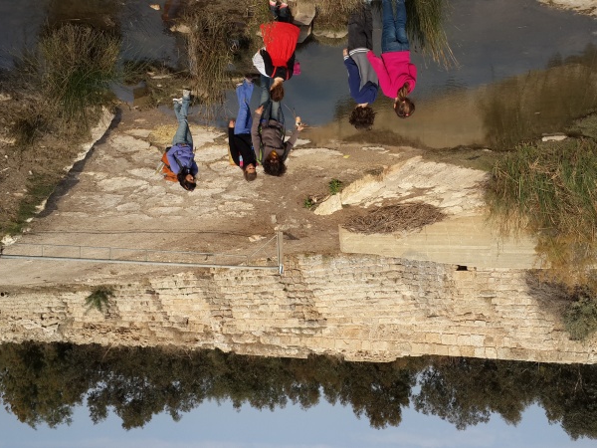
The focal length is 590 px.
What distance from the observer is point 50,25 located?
5438 millimetres

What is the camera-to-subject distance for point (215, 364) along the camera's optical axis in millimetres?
11232

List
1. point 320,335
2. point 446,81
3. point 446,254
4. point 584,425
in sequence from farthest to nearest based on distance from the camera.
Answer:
point 584,425 > point 320,335 > point 446,254 > point 446,81

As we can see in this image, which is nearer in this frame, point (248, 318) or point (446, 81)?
point (446, 81)

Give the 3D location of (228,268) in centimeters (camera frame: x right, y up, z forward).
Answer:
(-101, -64, 857)

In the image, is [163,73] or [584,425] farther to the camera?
[584,425]

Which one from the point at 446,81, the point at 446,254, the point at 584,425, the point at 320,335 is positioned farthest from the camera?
the point at 584,425

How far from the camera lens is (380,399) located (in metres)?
11.4

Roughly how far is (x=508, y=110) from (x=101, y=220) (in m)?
4.88

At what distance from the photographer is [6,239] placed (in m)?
7.28

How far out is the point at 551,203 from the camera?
596 centimetres

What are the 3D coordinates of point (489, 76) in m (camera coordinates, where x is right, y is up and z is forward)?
(1.83, 1.42, 5.58)

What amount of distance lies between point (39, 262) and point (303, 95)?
4.78 metres

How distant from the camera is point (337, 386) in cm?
1141

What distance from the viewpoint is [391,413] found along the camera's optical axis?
11354 millimetres

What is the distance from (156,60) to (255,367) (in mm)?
7218

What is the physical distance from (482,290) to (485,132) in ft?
7.95

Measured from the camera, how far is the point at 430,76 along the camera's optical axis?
5659 millimetres

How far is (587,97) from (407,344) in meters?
4.07

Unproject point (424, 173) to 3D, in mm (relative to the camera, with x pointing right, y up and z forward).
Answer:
(1342, 536, 6207)

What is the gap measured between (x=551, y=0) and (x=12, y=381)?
37.4 ft

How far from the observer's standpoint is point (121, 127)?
6136 millimetres

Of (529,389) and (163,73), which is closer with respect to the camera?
(163,73)
